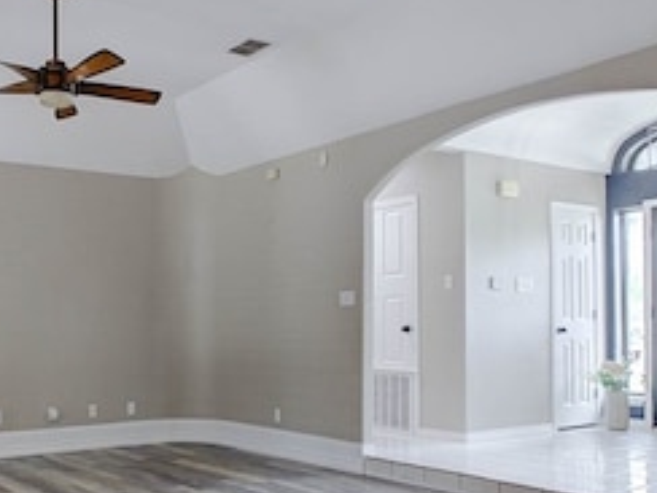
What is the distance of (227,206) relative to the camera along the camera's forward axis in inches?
301

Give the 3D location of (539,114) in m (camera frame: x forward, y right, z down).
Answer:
(7.69, 1.86, -1.17)

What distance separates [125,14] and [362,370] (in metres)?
3.26

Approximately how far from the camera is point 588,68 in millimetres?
5175

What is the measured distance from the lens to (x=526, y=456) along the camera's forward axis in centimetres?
645

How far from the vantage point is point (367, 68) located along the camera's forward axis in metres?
5.89

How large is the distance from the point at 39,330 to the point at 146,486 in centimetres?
232

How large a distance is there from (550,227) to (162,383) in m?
4.23

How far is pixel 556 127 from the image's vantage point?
7.97 metres

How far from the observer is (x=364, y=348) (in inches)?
250

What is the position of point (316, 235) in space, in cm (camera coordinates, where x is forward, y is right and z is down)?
(684, -15, -8)

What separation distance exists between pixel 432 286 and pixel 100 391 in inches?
134

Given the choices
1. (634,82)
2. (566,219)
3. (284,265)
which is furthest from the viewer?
(566,219)

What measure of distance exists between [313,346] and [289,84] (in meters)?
2.21

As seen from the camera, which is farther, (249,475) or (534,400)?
(534,400)

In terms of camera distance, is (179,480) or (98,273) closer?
(179,480)

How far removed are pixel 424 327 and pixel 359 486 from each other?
85.3 inches

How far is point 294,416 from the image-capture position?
686 centimetres

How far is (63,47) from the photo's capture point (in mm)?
5597

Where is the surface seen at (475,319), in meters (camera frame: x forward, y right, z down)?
(7.34, 1.28, 0.70)

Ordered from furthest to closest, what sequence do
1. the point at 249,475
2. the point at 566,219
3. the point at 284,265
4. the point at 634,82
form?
the point at 566,219, the point at 284,265, the point at 249,475, the point at 634,82

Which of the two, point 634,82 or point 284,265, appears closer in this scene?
point 634,82

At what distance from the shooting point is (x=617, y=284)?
351 inches
